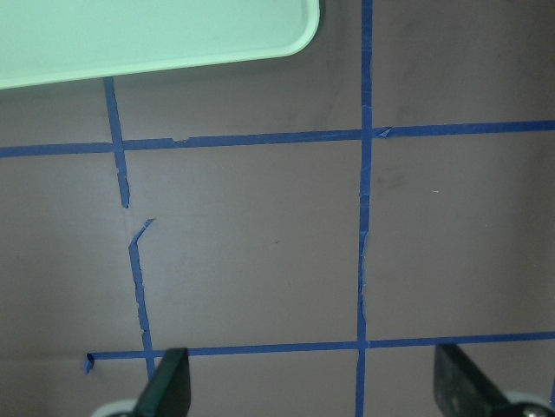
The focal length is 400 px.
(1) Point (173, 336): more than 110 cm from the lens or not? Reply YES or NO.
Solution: NO.
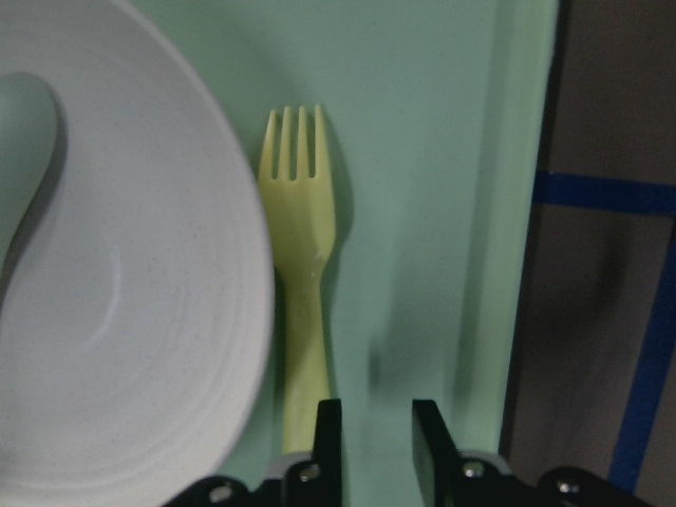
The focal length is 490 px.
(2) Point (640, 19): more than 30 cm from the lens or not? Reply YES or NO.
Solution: NO.
